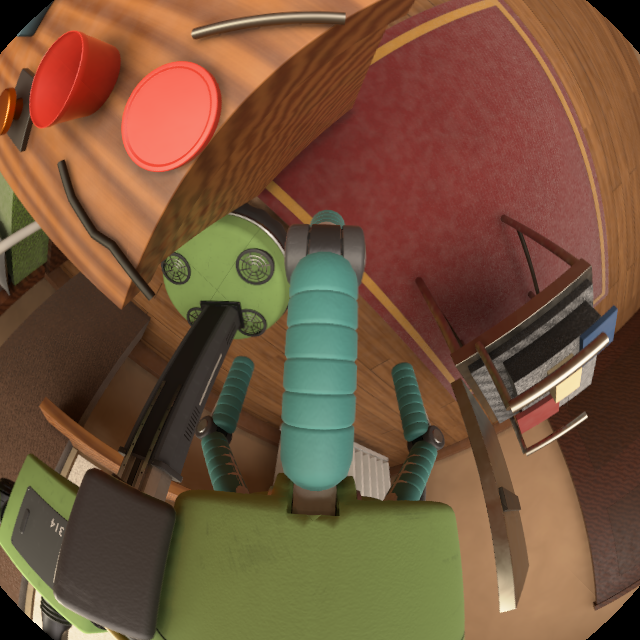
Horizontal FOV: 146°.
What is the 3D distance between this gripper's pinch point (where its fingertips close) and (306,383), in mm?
93

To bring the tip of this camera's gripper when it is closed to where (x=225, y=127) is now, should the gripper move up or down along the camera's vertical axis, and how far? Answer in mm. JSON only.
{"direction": "up", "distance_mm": 165}

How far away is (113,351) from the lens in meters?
0.99

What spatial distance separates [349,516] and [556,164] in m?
1.42

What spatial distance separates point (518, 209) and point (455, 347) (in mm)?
744

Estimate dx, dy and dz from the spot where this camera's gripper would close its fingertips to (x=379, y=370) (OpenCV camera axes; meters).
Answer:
(0.351, 0.294, 1.308)

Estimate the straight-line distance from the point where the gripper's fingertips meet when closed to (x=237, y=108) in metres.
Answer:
0.18

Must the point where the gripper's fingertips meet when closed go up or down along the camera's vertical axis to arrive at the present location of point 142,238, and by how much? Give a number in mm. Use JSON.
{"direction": "up", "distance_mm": 91}

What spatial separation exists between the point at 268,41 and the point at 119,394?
1.79 metres

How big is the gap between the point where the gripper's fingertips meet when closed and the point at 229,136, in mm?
200

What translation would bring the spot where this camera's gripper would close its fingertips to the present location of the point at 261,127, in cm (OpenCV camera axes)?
(-7.6, -25.0, 11.4)

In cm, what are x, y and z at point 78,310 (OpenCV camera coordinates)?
(-129.6, -5.1, 90.1)

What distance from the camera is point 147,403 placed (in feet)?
1.74

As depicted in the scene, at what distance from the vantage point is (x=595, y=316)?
386mm

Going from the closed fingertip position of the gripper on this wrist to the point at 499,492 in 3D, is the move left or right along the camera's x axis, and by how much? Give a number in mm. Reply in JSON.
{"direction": "right", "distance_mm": 386}

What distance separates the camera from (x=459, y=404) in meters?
0.57

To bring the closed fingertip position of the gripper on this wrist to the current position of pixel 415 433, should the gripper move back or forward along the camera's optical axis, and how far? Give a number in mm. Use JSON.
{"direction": "back", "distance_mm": 24}

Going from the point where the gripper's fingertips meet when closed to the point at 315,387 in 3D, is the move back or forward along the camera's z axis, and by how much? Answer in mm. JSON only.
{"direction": "back", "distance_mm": 93}

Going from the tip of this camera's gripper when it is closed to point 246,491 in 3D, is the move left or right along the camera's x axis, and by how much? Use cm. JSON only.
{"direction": "left", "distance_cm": 3.1}

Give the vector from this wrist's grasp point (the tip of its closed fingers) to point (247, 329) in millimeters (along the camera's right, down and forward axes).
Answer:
(-296, 32, 853)
